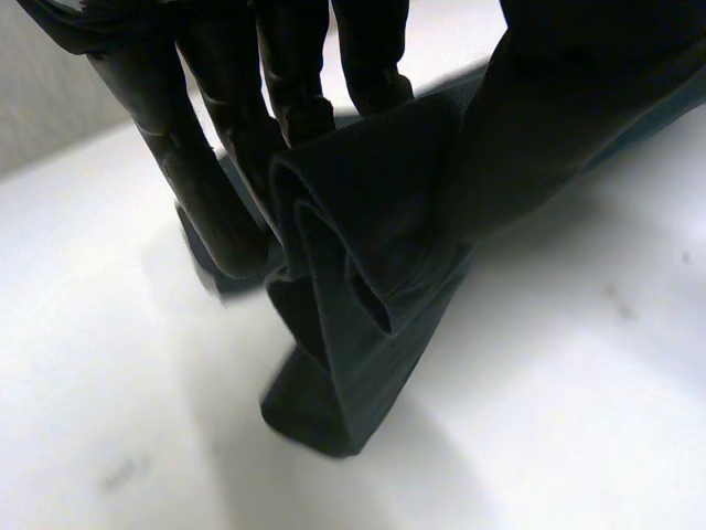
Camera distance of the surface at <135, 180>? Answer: ~52.1 centimeters
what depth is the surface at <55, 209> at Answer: ~51.2 centimeters
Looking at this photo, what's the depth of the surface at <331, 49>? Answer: ~69.6 centimeters
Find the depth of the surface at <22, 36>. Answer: ~54.6 centimeters
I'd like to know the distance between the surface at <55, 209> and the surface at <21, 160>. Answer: ~16.9 centimeters
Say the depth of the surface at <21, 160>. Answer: ~60.6 centimeters
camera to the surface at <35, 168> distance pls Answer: ~60.7 centimeters
